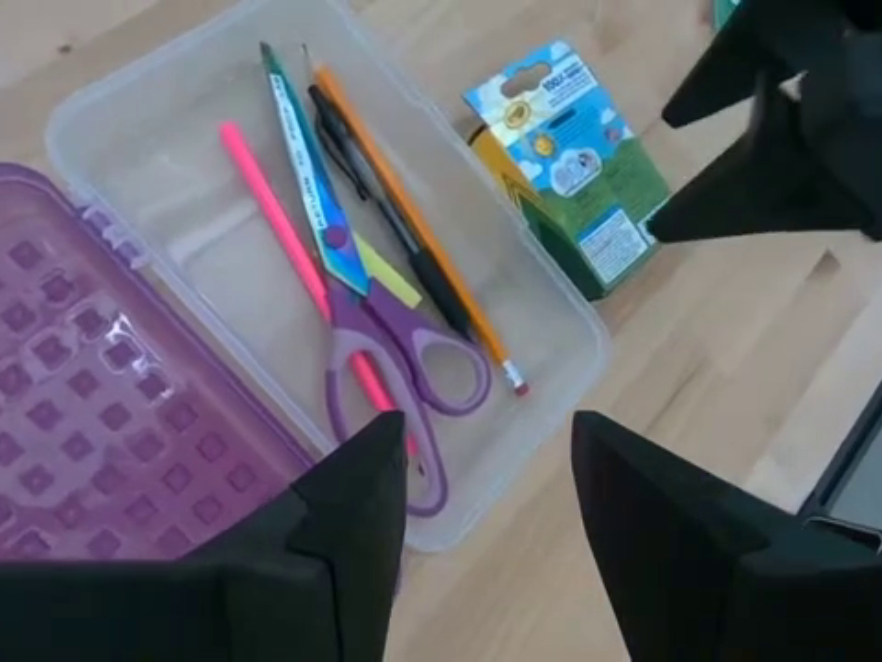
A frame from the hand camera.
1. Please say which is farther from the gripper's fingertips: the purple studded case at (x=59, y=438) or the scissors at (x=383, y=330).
The purple studded case.
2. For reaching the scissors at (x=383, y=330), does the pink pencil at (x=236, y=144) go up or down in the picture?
Down.
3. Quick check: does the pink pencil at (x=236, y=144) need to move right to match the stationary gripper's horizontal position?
Yes.
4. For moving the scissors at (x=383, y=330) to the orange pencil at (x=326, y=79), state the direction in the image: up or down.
Up.
